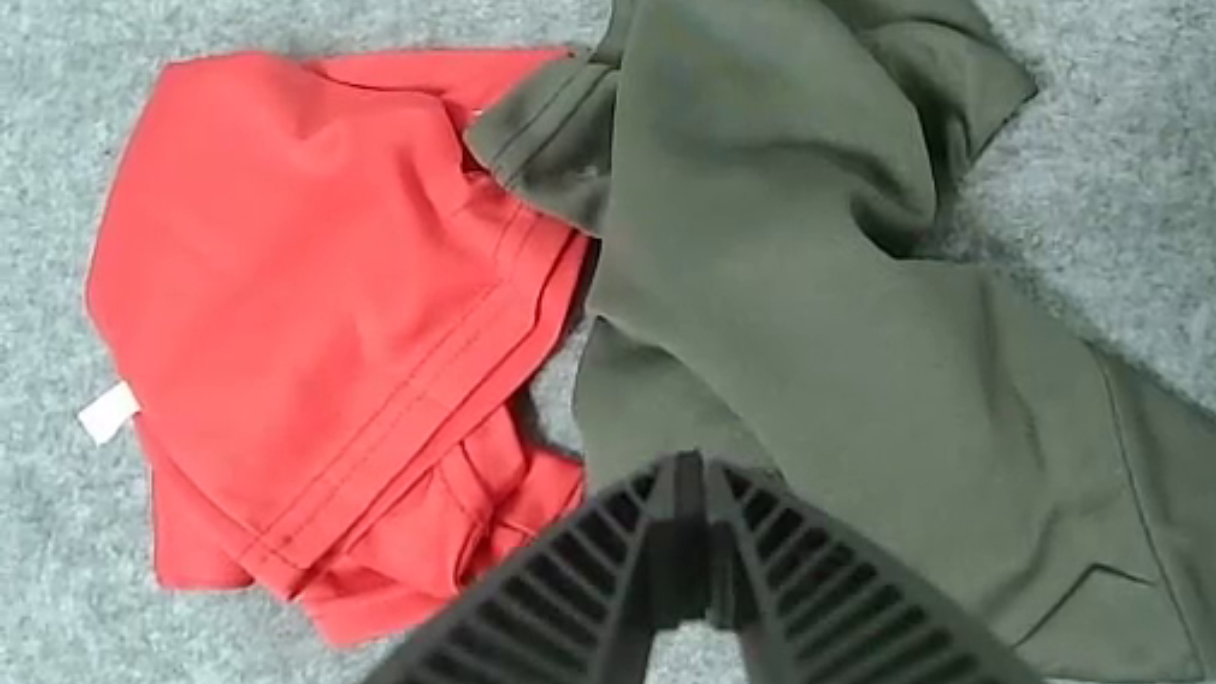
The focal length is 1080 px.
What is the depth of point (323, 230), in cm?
32.5
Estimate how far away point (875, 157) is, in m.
0.29
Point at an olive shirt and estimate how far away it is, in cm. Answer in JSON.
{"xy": [843, 270], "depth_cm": 25.5}
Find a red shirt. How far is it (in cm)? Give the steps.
Location: (314, 321)
Opposite edges: (336, 59), (345, 644)
Apparent size = sqrt((345 - 336)^2 + (644 - 59)^2) = 585 px
True size: about 18.6 cm
Depth = focal length * true size / apparent size = 1080 * 18.6 / 585 = 34.3 cm
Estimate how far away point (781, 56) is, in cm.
29.2
